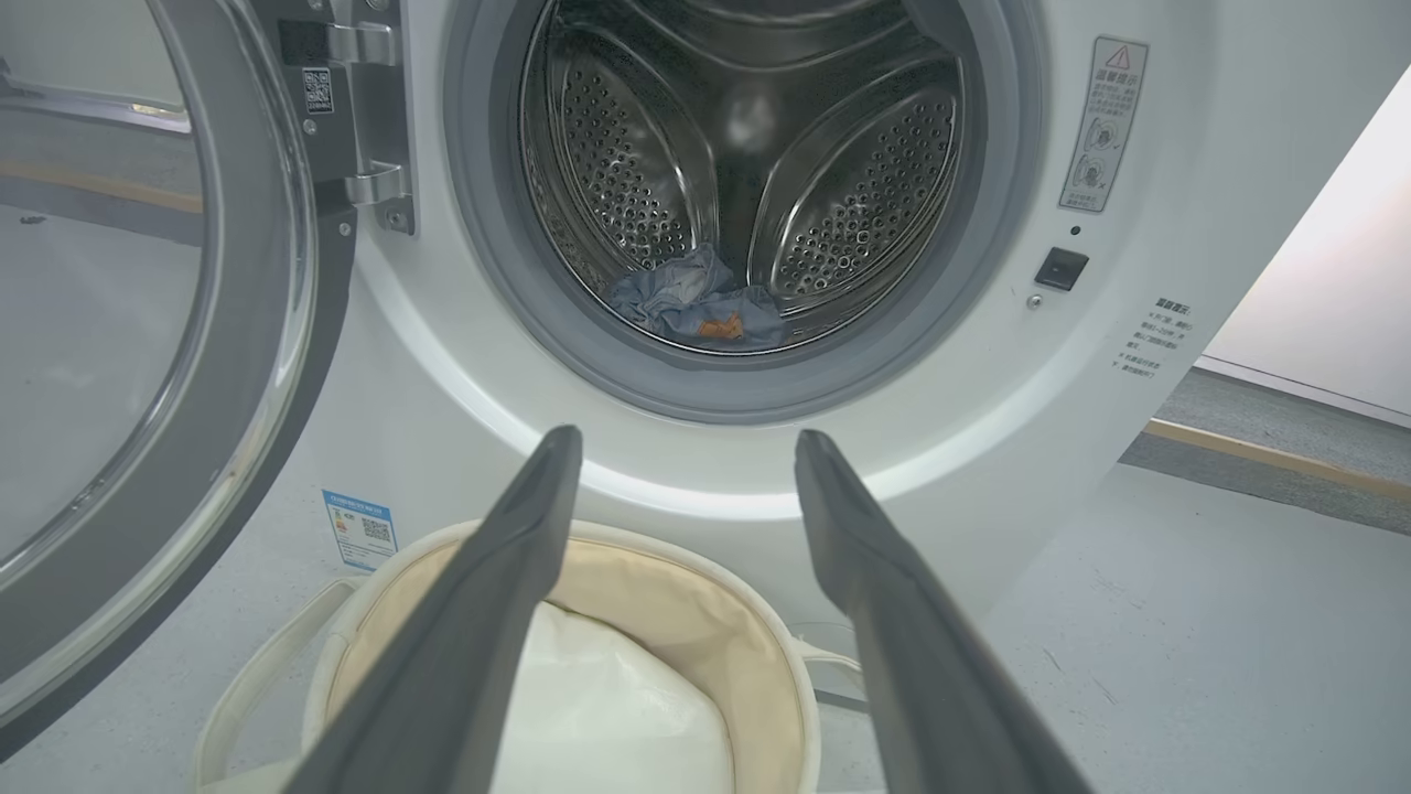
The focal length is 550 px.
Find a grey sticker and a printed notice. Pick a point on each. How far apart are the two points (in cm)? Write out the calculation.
Grey sticker: at (1119, 56), depth ~ 25.0 cm
Printed notice: at (1163, 329), depth ~ 30.2 cm
Difference in the image plane ~ 14.1 cm
Depth difference = 30.2 - 25.0 = 5.2 cm
Straight-line distance = sqrt(difference in the image plane**2 + depth difference**2) = sqrt(14.1**2 + 5.2**2) = 15.0 cm
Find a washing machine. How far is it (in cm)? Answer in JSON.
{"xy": [997, 180], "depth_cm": 28.7}
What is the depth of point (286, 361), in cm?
22.5
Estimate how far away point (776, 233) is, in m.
0.69
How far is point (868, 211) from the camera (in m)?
0.62
